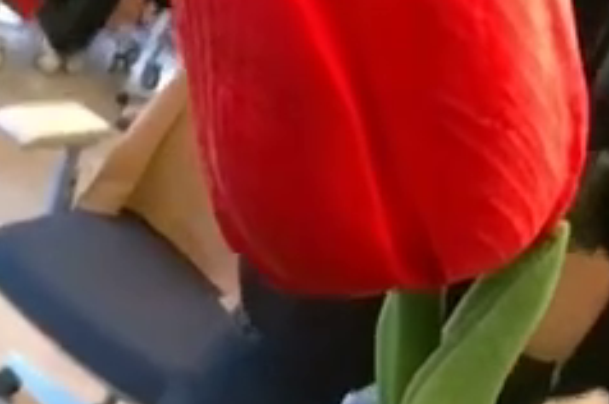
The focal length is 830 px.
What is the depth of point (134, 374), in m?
1.340
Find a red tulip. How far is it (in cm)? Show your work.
Location: (374, 24)
Opposite edges: (191, 81), (574, 27)
Apparent size = √((574 - 191)² + (81 - 27)²) = 387 px
Real size ≈ 3.6 cm
Depth = focal length · real size / apparent size = 830 · 3.6 / 387 = 7.7 cm
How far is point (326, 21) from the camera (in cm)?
7.1
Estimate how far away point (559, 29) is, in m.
0.076
